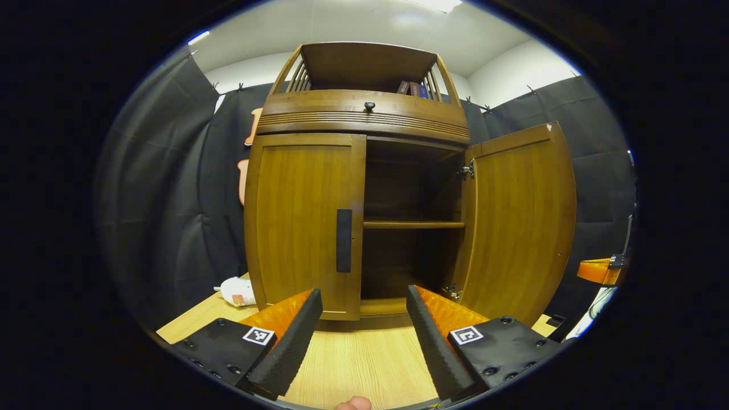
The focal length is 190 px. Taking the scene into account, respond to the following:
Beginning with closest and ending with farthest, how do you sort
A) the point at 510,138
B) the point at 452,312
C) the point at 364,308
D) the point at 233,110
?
the point at 452,312 → the point at 510,138 → the point at 364,308 → the point at 233,110

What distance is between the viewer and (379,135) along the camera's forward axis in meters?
0.398

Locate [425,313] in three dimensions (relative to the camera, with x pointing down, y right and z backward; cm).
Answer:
(7.9, 4.1, -9.6)

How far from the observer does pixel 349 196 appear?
39.0 cm

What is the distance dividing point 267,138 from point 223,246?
89.3 centimetres

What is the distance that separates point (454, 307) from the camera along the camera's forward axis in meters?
0.096

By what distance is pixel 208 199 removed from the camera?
75.8cm

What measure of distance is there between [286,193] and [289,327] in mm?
341

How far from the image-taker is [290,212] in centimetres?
37.7

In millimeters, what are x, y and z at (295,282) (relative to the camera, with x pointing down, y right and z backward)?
(206, -166, -392)

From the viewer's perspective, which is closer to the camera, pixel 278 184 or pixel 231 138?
pixel 278 184

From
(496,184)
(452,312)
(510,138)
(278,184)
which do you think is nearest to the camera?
(452,312)

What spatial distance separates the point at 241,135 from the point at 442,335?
120.8 cm

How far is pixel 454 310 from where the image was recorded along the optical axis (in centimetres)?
9.3

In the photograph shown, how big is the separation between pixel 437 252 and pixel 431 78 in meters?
0.797

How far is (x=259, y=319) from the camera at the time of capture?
0.260 ft

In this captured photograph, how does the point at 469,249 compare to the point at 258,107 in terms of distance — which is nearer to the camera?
the point at 469,249

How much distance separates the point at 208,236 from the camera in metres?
0.746

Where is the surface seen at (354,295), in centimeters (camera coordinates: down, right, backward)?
(24.7, -2.2, -40.8)

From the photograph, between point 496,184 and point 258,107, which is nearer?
point 496,184

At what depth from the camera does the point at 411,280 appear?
0.665m

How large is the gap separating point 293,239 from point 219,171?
877mm

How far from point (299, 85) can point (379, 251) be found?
36.36 inches
